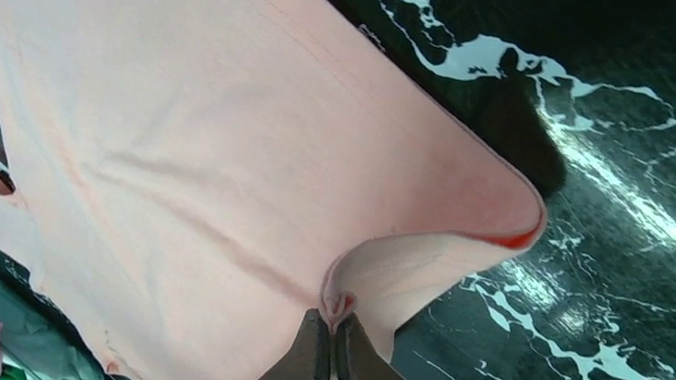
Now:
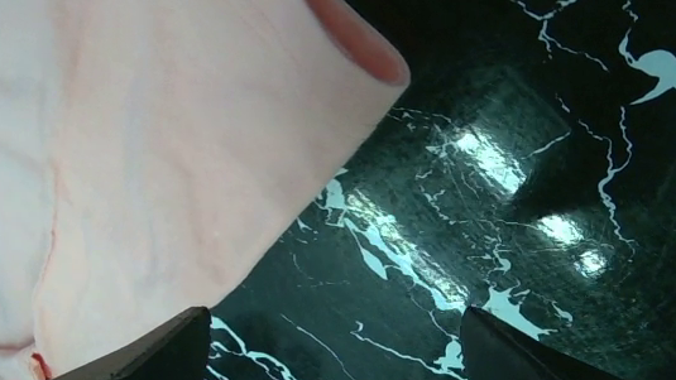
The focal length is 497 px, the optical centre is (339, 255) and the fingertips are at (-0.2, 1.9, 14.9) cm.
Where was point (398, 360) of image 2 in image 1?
out of view
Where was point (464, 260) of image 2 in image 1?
[578, 323]
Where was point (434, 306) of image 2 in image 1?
[550, 353]
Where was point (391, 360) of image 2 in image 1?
out of view
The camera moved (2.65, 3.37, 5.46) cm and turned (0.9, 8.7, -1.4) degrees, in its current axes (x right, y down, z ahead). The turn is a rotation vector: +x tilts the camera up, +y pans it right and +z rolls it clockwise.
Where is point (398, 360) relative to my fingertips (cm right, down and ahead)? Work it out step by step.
Match in image 1: out of view, so can't triangulate
Depth by eye: about 22.7 cm
Right of the camera = (x - centre x) * depth / focal length = (398 - 339) * 22.7 / 497 = 2.7 cm
Down from the camera = (y - centre y) * depth / focal length = (360 - 255) * 22.7 / 497 = 4.8 cm
From the fingertips = (right, down, depth) - fingertips = (2.7, 4.8, 22.7) - (-0.2, 1.9, 14.9) = (2.9, 2.9, 7.8) cm
Between the fingers? no
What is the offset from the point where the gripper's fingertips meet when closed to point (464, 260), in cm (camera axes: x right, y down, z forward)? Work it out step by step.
Match in image 1: (578, 323)
Lens distortion: small
With the camera's turn undone = (578, 323) rotated by (-0.9, -8.7, 1.4) degrees = (490, 331)
Shift in y = 331 - 260 = 71 px
Pixels from centre = 331 - 255 = 76 px
Depth = (focal length * move down - pixels from centre * move ahead) / shift = (497 * 3.37 - 76 * 5.46) / 71 = (1674.89 - 414.96) / 71 = 1259.93 / 71 = 17.7 cm
Right of the camera = (x - centre x) * depth / focal length = (464 - 339) * 17.7 / 497 = 4.5 cm
Down from the camera = (y - centre y) * depth / focal length = (260 - 255) * 17.7 / 497 = 0.2 cm
From the fingertips = (right, down, depth) - fingertips = (4.5, 0.2, 17.7) - (-0.2, 1.9, 14.9) = (4.7, -1.7, 2.8) cm
Between the fingers? no
